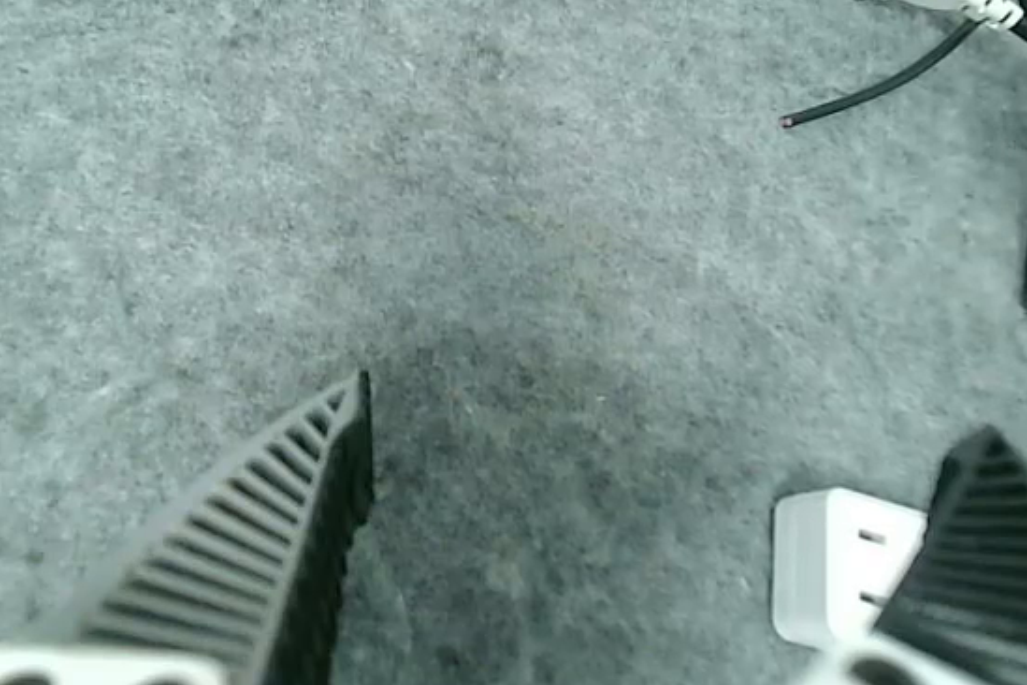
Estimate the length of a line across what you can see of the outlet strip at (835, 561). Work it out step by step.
Real size ≈ 3.1 cm
Edge pixels: (811, 646), (856, 492)
Size in the image = √((856 − 811)² + (646 − 492)²) = 160 px
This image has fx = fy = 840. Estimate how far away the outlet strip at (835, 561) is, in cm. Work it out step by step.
Depth = focal length × real size ÷ size in the image = 840 × 3.1 ÷ 160 = 16.3 cm
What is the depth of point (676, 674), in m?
0.166
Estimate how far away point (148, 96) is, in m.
0.183
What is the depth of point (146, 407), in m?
0.158
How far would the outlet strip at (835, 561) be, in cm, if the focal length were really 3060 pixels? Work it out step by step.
Depth = focal length × real size ÷ size in the image = 3060 × 3.1 ÷ 160 = 59.3 cm
